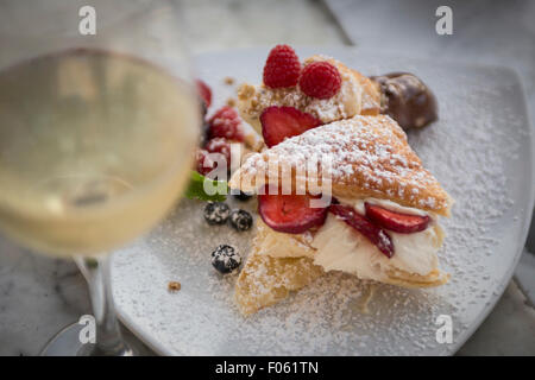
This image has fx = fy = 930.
depth of the chocolate piece
505 millimeters

From the image, estimate how long the sliced strawberry at 290,213 really is.
31 millimeters

What's your best estimate of how long the chocolate piece is?
41 millimeters

For a two-finger grasp, how wide is the dessert on plate at 353,215?
86 millimeters

Exceeds 40 millimeters in width: the raspberry at 282,68?
no

